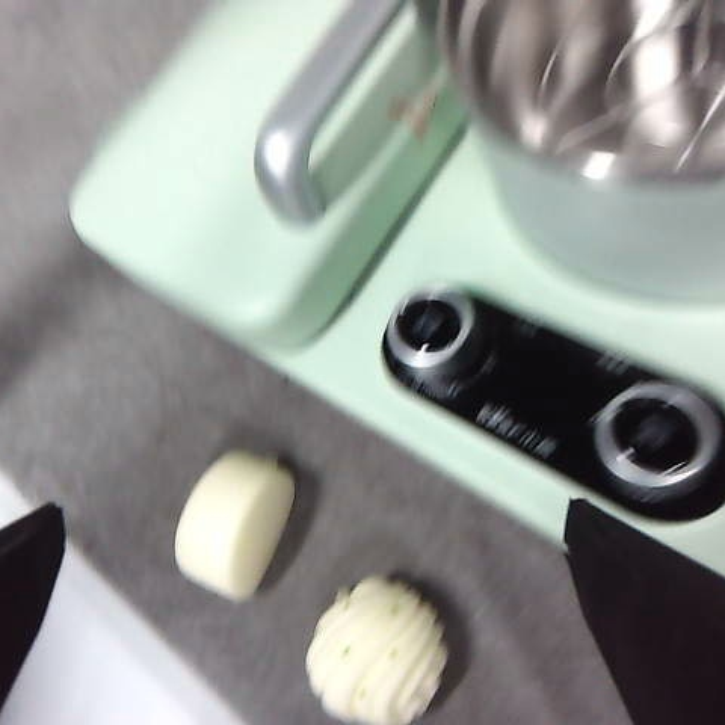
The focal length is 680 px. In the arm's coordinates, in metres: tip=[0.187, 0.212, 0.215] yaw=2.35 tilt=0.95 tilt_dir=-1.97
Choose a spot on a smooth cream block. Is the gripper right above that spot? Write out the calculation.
Smooth cream block: pixel (233, 520)
Going straight down, the gripper lands at: (536, 632)
Offset right in the picture ≈ -0.115 m
Offset up in the picture ≈ 0.046 m
Picture right, in the arm's axes = (cos(yaw), sin(yaw)) = (cos(2.35), sin(2.35)) = (-0.703, 0.711)
Picture up, in the arm's axes = (-sin(yaw), cos(yaw)) = (-0.711, -0.703)
Move = offset right × picture right + offset up × picture up = -0.115 × (-0.703, 0.711) + 0.046 × (-0.711, -0.703) = (0.048, -0.114) m
New position = tip + move = (0.187, 0.212) + (0.048, -0.114) = (0.235, 0.098) m
Length of the move = √(0.048² + (-0.114)²) = 0.124 m
Lined up (within 0.02 m)? 0.124 ≥ 0.02, so no
